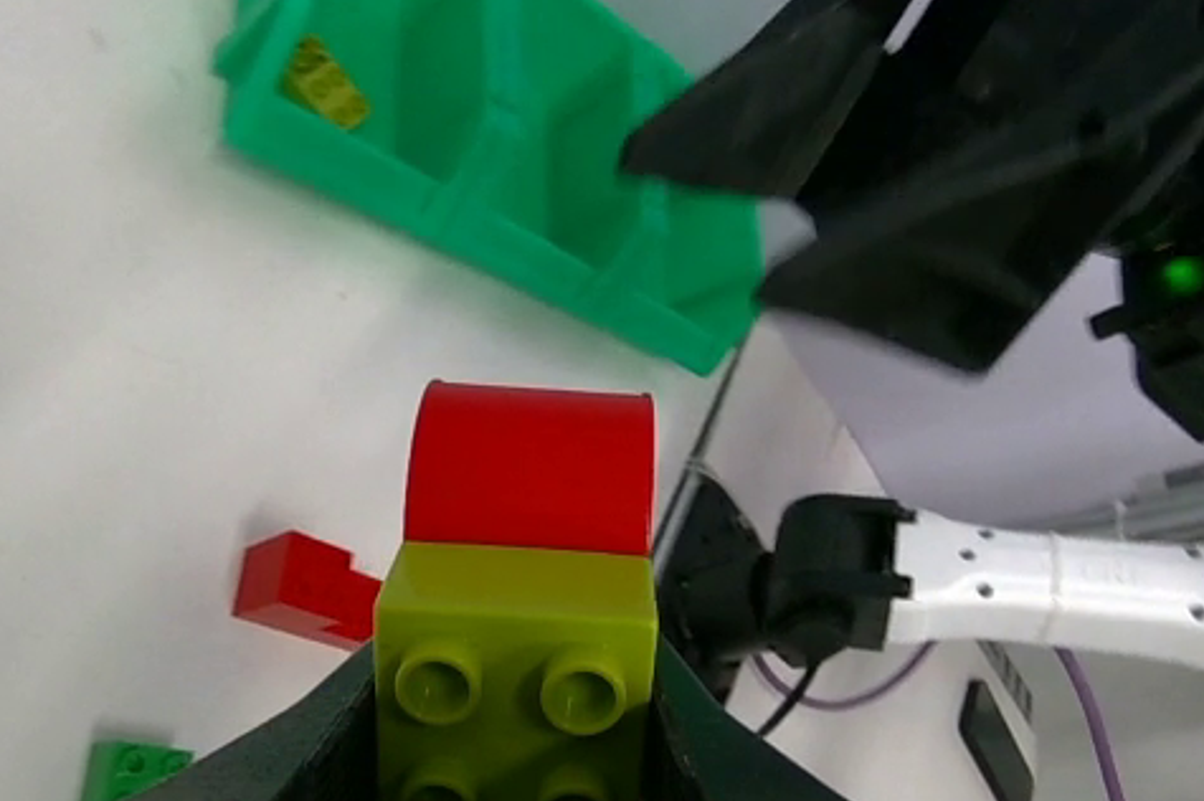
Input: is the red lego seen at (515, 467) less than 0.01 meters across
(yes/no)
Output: No
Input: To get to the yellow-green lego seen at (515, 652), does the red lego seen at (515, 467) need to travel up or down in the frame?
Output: Down
